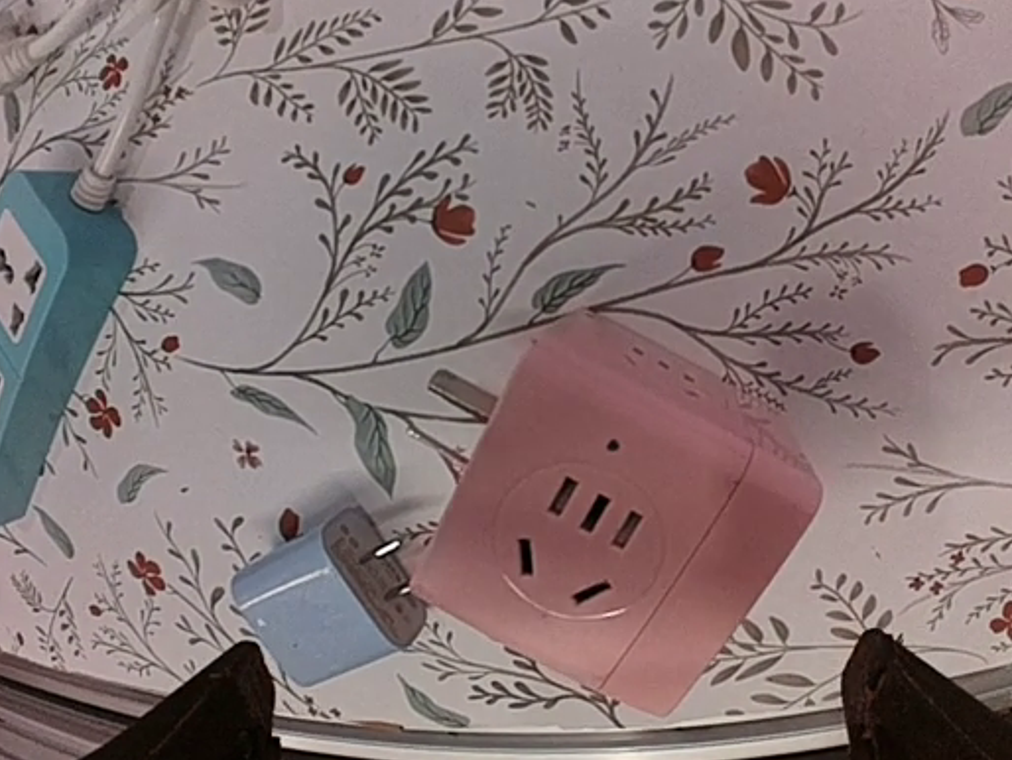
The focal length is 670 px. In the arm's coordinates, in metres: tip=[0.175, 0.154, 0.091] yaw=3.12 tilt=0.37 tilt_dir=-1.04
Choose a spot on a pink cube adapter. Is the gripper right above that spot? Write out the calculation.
Pink cube adapter: pixel (629, 508)
Spot straight below the gripper: (582, 611)
Offset right in the picture ~ 0.009 m
Offset up in the picture ~ 0.021 m
Picture right, in the arm's axes = (cos(yaw), sin(yaw)) = (cos(3.12), sin(3.12)) = (-1.000, 0.022)
Picture up, in the arm's axes = (-sin(yaw), cos(yaw)) = (-0.022, -1.000)
Move = offset right * picture right + offset up * picture up = 0.009 * (-1.000, 0.022) + 0.021 * (-0.022, -1.000) = (-0.009, -0.021) m
Target = tip + move = (0.175, 0.154) + (-0.009, -0.021) = (0.166, 0.133) m
Distance to move = sqrt((-0.009)**2 + (-0.021)**2) = 0.023 m
Lined up (within 0.02 m)? 0.023 >= 0.02, so no
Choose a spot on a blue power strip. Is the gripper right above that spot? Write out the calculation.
Blue power strip: pixel (50, 268)
Spot straight below the gripper: (582, 611)
Offset right in the picture ~ -0.168 m
Offset up in the picture ~ 0.068 m
Picture right, in the arm's axes = (cos(yaw), sin(yaw)) = (cos(3.12), sin(3.12)) = (-1.000, 0.022)
Picture up, in the arm's axes = (-sin(yaw), cos(yaw)) = (-0.022, -1.000)
Move = offset right * picture right + offset up * picture up = -0.168 * (-1.000, 0.022) + 0.068 * (-0.022, -1.000) = (0.167, -0.072) m
Target = tip + move = (0.175, 0.154) + (0.167, -0.072) = (0.342, 0.082) m
Distance to move = sqrt(0.167**2 + (-0.072)**2) = 0.182 m
Lined up (within 0.02 m)? 0.182 >= 0.02, so no
